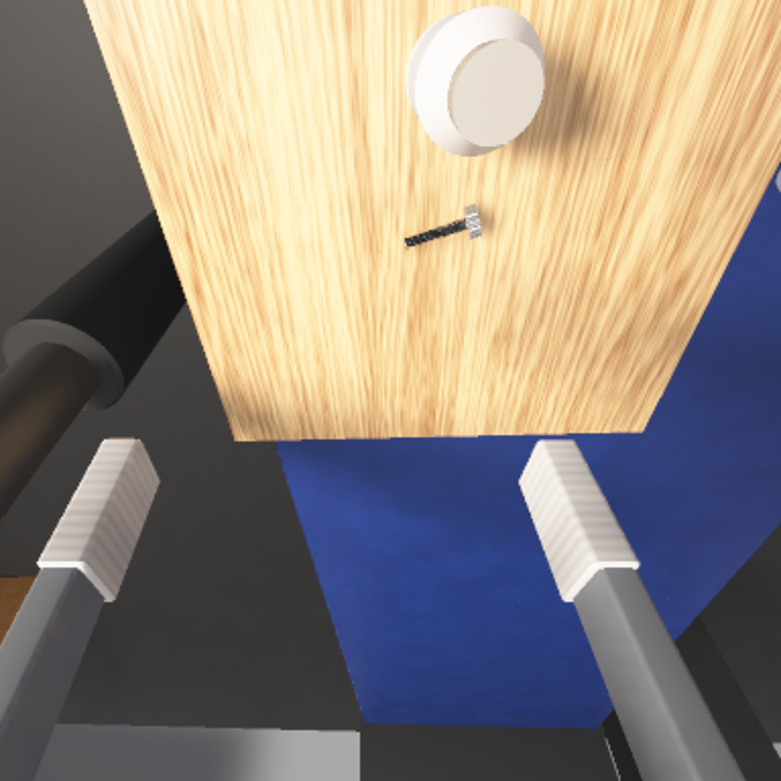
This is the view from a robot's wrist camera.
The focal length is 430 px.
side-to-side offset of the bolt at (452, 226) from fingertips 6.7 centimeters right or so.
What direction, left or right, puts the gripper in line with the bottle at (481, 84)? Right, no doubt.
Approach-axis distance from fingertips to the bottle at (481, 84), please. I'd say 10.4 centimeters.
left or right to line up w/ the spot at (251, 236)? Left, no doubt.
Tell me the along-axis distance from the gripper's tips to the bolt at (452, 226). 18.6 centimeters or so.
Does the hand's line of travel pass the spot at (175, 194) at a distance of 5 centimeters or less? nope
